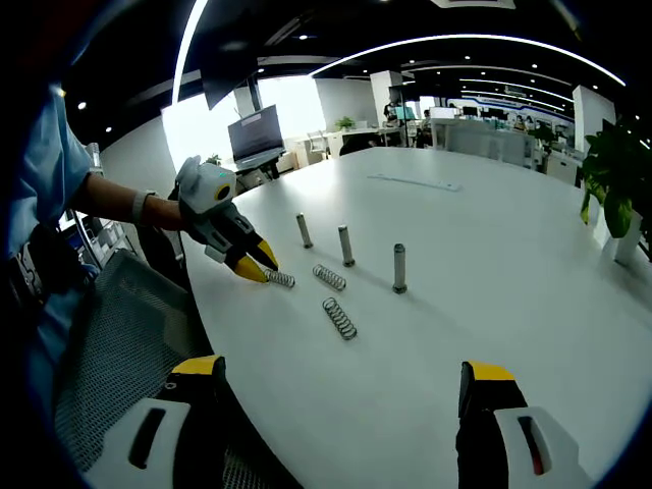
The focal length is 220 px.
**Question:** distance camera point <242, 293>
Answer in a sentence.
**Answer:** Point <242, 293> sits 28.2cm from the camera.

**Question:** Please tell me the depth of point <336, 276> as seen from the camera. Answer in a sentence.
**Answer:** The z-distance from the camera to point <336, 276> is 26.9cm.

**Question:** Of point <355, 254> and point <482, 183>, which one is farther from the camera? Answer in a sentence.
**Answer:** Of point <482, 183> and point <355, 254>, the camera is farther from point <482, 183>.

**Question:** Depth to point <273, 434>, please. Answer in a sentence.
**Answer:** The range from the camera to point <273, 434> is 12.7cm.

